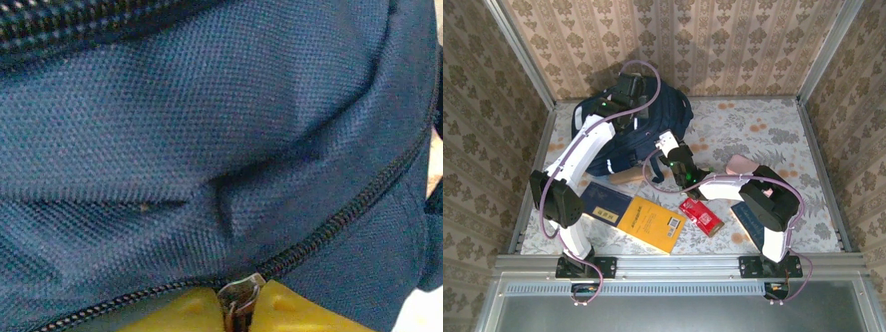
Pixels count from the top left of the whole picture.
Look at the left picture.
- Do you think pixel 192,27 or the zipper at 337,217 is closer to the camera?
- The nearer one is pixel 192,27.
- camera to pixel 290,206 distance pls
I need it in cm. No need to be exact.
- That's 8 centimetres.
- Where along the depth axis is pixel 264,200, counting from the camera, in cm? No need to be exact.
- Approximately 7 centimetres.
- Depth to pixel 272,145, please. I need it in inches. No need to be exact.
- Estimated at 3 inches.
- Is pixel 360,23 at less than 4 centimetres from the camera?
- no
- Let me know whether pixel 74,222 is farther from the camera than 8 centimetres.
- no
